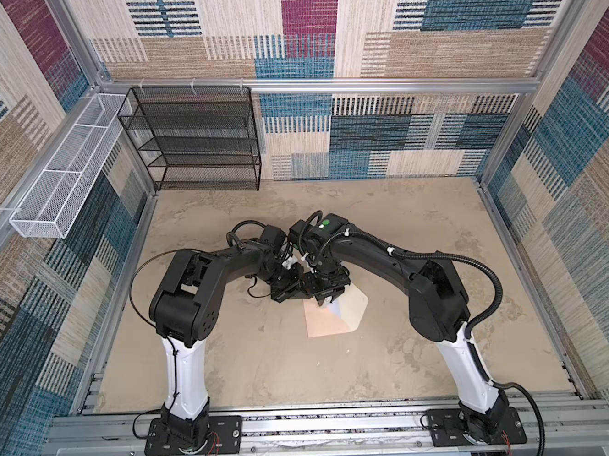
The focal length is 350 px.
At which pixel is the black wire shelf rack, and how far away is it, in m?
(187, 137), 1.114 m
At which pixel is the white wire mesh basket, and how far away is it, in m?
(89, 138), 0.874 m
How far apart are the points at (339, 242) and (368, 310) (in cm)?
35.8
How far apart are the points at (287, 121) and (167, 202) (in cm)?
49.0
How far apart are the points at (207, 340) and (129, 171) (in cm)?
62.2
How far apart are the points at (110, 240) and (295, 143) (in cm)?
63.1
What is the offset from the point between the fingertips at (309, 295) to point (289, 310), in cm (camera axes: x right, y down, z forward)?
-5.3, 3.5, -1.3
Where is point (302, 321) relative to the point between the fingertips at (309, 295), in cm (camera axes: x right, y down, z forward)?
-1.8, 6.0, -3.4
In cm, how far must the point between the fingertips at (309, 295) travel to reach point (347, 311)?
11.0
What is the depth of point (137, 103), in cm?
96.3
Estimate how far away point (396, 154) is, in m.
1.191
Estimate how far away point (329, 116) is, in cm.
107.3
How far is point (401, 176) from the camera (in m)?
1.267
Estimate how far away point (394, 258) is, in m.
0.588
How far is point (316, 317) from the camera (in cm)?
91.6
